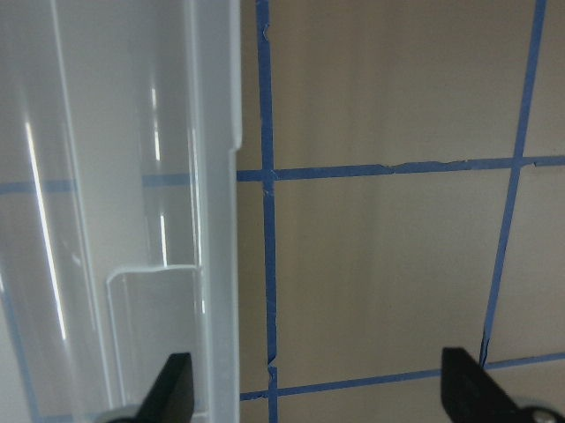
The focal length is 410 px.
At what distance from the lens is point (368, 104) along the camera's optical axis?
352 mm

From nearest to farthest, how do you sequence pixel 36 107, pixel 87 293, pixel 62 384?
pixel 36 107, pixel 87 293, pixel 62 384

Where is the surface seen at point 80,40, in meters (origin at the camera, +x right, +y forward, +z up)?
(-0.151, 0.303, 0.127)

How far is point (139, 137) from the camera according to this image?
1.088ft

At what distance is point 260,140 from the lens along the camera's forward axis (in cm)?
34.8

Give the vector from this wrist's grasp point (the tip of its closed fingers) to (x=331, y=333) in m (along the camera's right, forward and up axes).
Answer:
(0.037, 0.264, -0.069)

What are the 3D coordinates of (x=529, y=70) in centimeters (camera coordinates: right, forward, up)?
(21.8, 36.4, 12.5)

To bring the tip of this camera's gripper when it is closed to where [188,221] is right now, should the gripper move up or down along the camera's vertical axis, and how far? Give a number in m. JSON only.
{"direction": "up", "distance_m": 0.049}

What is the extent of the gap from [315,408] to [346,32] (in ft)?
1.258

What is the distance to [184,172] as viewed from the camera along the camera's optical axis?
346 millimetres

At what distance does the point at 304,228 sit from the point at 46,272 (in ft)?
0.754

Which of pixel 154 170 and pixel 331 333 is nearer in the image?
pixel 154 170

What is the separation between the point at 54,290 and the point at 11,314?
4.5cm

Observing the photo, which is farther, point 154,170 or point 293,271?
point 293,271

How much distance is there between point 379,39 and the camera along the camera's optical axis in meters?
0.336

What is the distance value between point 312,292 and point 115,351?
0.197m

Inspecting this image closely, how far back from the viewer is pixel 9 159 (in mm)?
322

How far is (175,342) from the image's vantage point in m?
0.399

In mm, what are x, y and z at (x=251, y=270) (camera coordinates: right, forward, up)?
(-31, 386, -55)

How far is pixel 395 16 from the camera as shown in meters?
0.331

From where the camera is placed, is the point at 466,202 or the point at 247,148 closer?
the point at 247,148

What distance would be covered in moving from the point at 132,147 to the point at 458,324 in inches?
14.78

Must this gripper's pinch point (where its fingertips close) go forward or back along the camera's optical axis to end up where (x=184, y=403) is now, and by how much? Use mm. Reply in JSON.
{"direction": "back", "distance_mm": 26}

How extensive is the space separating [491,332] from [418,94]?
282 millimetres

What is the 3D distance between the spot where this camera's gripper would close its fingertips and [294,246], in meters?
0.226

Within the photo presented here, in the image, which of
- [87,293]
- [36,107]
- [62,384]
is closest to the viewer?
[36,107]

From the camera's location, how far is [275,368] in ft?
1.404
